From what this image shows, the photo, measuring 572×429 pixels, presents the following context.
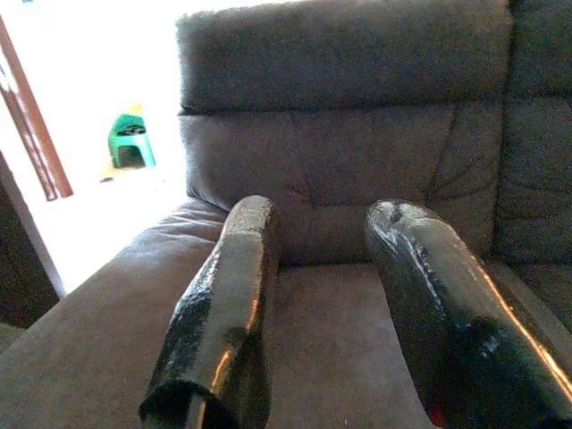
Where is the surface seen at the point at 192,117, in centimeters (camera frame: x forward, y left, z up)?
(78.0, 20.0, 19.8)

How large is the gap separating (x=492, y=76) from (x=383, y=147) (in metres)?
0.240

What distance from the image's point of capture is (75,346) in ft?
1.357

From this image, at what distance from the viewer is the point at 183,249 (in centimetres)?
61.2

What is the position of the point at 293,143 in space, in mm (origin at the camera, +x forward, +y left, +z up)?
(723, -17, 132)

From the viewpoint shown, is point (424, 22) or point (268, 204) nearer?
point (268, 204)

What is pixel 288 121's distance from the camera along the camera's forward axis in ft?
2.394

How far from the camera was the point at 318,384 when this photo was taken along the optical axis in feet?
1.591

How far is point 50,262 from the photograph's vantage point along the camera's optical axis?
3.579ft

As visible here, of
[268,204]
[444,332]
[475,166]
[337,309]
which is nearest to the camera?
[444,332]

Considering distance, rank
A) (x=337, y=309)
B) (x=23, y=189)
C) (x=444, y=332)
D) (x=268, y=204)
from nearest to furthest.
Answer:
(x=444, y=332) < (x=268, y=204) < (x=337, y=309) < (x=23, y=189)

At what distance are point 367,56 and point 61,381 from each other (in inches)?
26.47

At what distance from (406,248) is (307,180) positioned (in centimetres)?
65.5

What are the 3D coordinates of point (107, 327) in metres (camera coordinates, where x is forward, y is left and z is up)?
(0.440, 0.217, -0.145)

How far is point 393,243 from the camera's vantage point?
7.8cm

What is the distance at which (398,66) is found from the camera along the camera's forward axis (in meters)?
0.673

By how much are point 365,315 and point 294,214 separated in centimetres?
24.6

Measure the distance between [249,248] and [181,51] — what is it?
0.771m

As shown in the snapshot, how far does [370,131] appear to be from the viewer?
710 mm

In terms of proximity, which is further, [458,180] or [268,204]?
[458,180]

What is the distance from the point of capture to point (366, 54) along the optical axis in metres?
0.669

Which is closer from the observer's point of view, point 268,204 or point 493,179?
point 268,204

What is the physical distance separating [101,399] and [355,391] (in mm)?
300
